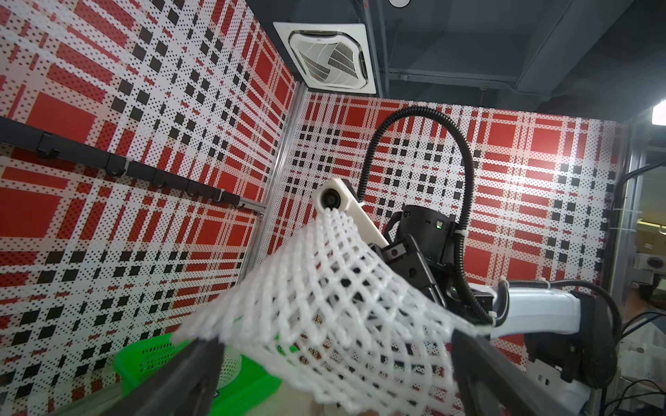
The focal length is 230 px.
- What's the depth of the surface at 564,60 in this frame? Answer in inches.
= 86
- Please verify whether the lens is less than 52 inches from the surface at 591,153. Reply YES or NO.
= YES
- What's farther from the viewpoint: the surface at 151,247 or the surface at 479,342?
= surface at 151,247
